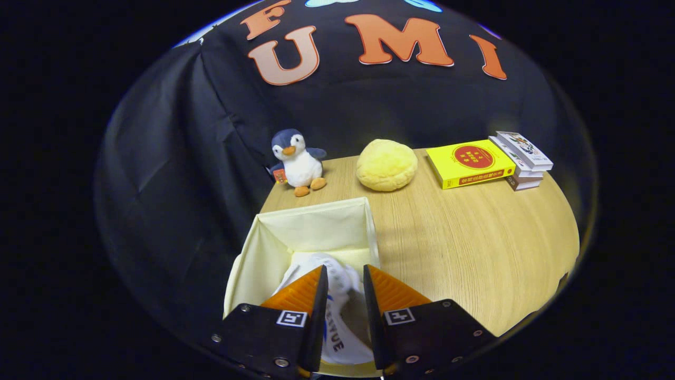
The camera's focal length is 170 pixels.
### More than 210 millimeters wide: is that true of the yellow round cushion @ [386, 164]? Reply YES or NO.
NO

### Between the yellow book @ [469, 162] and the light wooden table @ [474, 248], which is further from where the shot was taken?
The yellow book

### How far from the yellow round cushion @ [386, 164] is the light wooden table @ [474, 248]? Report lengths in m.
0.298 meters

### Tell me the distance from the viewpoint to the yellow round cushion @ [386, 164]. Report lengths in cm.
38.7 centimeters

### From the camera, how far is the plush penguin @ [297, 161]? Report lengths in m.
0.470 meters

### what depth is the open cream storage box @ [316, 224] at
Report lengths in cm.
26.7 centimeters

